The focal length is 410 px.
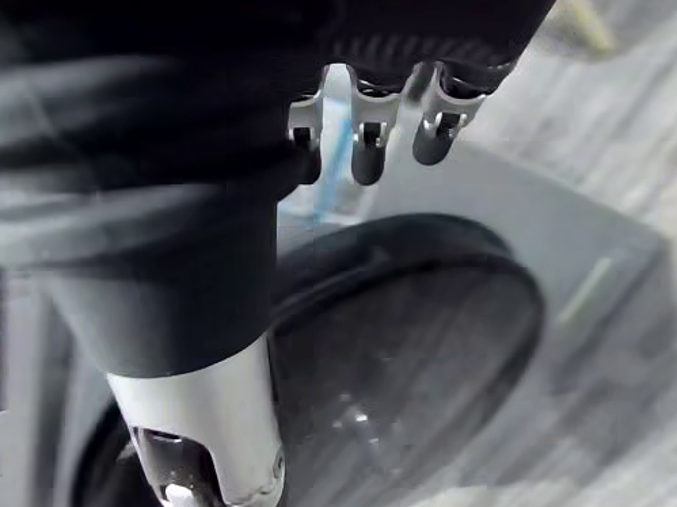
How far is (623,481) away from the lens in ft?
1.875

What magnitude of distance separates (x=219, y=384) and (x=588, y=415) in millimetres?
688

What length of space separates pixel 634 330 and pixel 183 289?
0.671m

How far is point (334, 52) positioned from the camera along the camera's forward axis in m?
0.066

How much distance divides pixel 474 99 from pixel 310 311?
0.127 metres

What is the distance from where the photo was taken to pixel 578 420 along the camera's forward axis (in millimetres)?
620

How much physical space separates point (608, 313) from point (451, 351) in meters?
0.366

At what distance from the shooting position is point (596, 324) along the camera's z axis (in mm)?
584

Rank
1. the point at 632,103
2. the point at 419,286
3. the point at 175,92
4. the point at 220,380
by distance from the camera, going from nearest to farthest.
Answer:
the point at 175,92
the point at 220,380
the point at 419,286
the point at 632,103

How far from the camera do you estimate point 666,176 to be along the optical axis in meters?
0.564

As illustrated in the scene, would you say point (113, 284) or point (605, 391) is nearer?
point (113, 284)

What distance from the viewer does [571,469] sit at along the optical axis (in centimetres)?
62.0

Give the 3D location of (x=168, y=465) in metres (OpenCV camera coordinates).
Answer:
(-0.033, 0.042, 0.077)

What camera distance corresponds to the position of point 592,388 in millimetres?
610

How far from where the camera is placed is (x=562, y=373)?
64.0cm

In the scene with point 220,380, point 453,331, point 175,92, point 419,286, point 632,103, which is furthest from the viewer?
point 632,103

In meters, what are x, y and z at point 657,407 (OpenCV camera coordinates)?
(0.403, 0.196, 0.554)

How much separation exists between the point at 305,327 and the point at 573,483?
60.7 cm

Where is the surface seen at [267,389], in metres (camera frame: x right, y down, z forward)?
(-0.015, 0.029, 0.086)

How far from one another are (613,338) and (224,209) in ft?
2.222

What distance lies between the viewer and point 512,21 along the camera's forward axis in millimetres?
79

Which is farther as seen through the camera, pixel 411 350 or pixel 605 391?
pixel 605 391

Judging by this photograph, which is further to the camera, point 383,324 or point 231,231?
point 383,324
